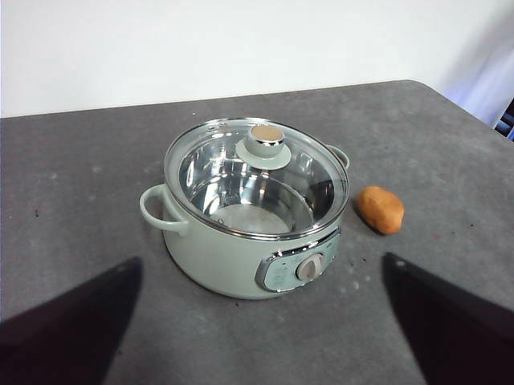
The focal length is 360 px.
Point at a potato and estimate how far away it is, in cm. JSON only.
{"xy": [381, 208], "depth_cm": 59.5}
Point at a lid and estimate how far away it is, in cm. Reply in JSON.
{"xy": [255, 178], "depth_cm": 57.6}
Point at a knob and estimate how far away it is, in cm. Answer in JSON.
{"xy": [309, 269], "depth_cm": 42.9}
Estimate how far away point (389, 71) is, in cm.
109.1
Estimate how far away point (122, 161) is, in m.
0.646
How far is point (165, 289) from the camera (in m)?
0.477
